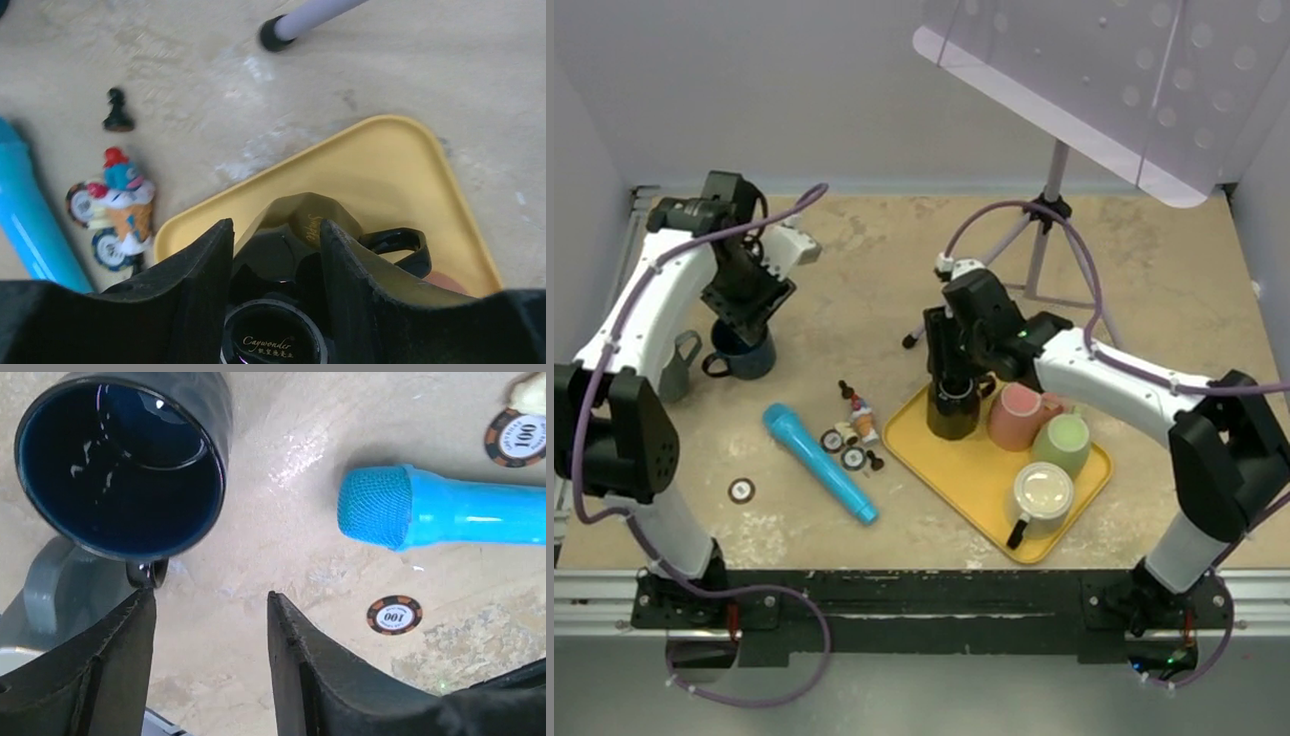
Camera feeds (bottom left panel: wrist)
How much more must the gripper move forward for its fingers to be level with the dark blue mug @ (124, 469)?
11.7 cm

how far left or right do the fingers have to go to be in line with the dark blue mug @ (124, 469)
left: 5.5 cm

